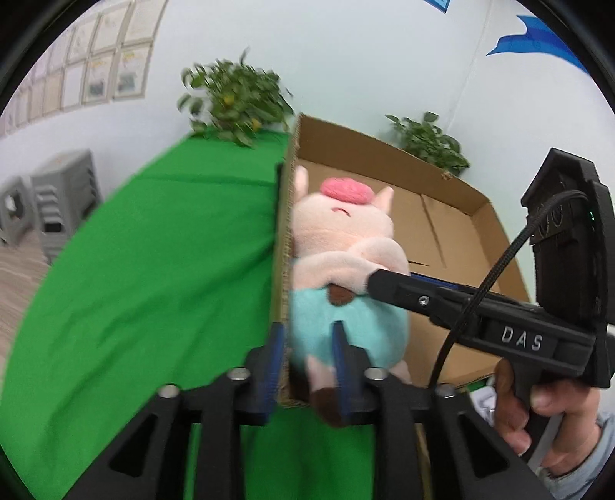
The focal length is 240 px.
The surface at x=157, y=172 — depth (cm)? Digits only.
39.7
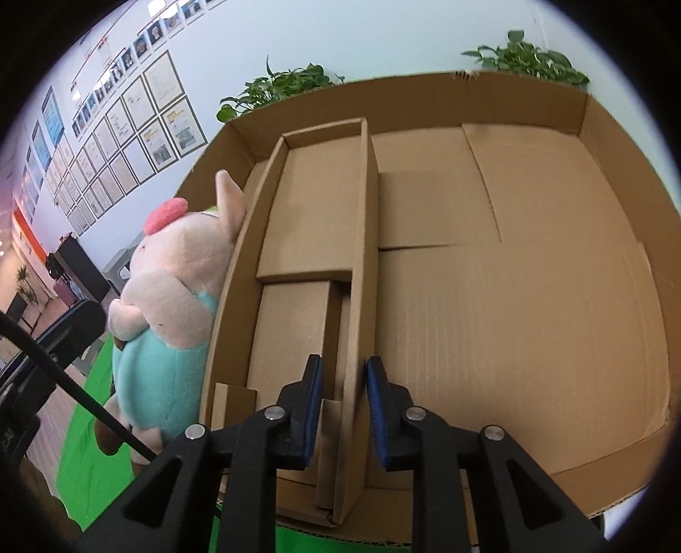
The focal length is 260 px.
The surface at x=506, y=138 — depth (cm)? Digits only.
20.8
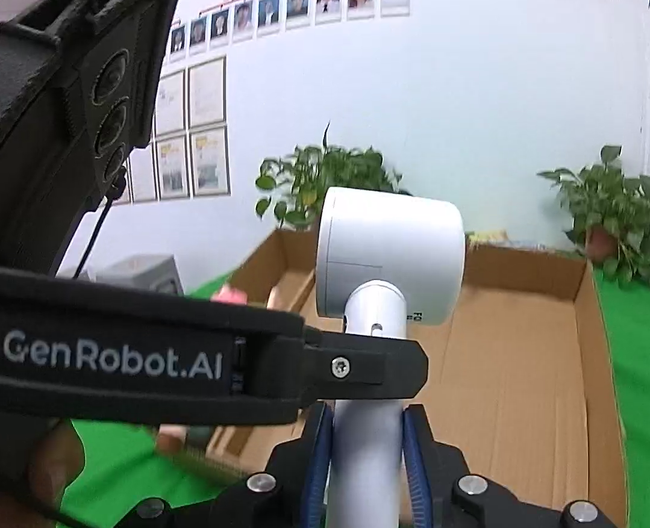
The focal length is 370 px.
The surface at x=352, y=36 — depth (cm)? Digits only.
117.2
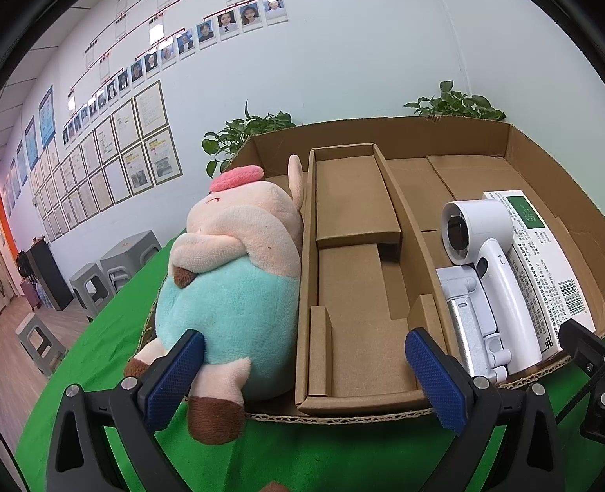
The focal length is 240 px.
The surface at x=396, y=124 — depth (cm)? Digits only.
27.7
